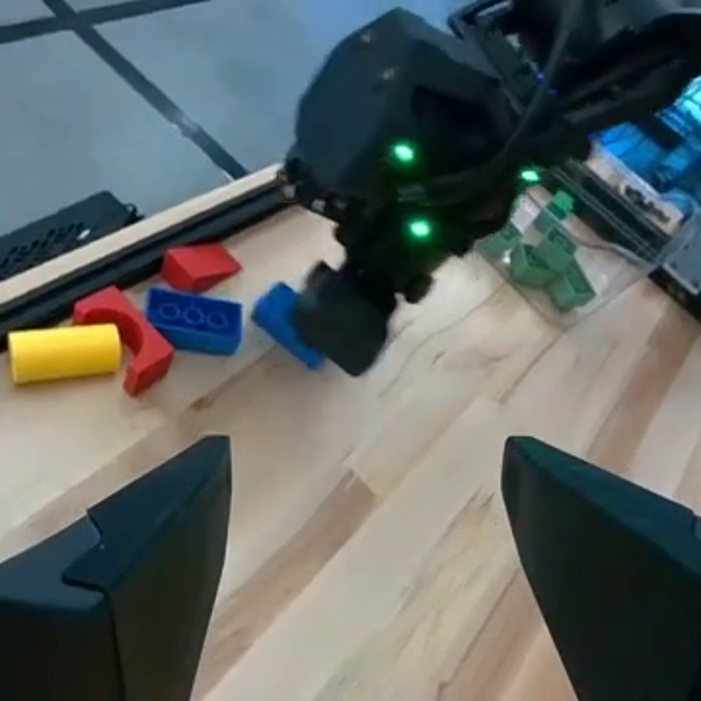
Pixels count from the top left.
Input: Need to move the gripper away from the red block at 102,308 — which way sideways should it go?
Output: Right
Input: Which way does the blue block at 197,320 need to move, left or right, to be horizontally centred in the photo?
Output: Right
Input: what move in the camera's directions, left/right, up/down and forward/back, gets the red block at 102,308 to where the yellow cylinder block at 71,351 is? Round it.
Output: 0 inches to the left, 1 inch down and 1 inch back
